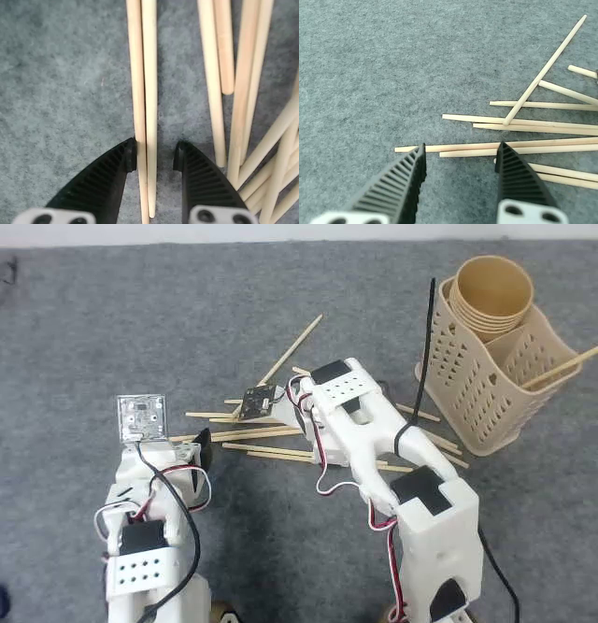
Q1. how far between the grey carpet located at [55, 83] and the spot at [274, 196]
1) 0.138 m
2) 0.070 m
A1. 1

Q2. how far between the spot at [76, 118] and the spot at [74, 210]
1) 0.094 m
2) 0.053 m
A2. 2

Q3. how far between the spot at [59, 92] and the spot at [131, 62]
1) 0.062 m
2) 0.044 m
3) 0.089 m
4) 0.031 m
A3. 2

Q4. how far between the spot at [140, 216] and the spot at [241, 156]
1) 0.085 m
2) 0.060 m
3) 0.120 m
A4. 1

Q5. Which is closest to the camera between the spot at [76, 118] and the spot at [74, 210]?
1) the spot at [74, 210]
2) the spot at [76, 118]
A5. 1

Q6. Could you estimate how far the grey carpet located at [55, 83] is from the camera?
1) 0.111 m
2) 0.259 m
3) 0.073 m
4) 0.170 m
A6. 1

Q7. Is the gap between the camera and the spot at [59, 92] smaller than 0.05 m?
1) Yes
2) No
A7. 2

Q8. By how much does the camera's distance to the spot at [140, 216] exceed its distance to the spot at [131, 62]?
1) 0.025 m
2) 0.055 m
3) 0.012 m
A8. 2

